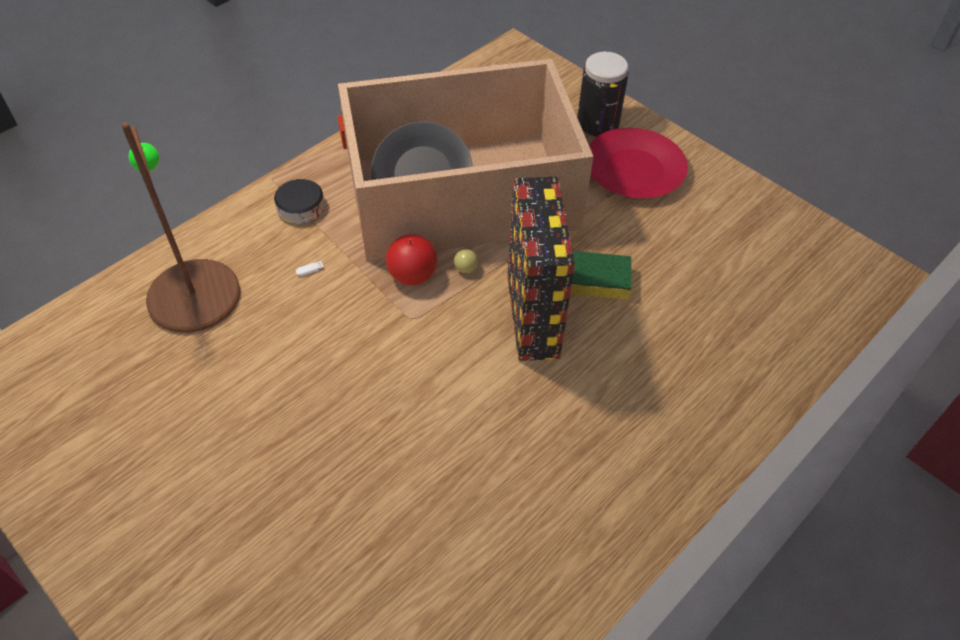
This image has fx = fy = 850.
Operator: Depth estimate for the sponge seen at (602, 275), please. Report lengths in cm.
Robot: Estimated at 140cm.
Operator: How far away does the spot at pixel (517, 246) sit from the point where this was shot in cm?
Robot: Roughly 125cm from the viewpoint.
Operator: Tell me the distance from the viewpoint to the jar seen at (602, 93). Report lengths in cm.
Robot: That's 156cm.
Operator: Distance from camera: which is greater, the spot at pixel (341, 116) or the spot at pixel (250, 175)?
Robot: Looks like the spot at pixel (250, 175).
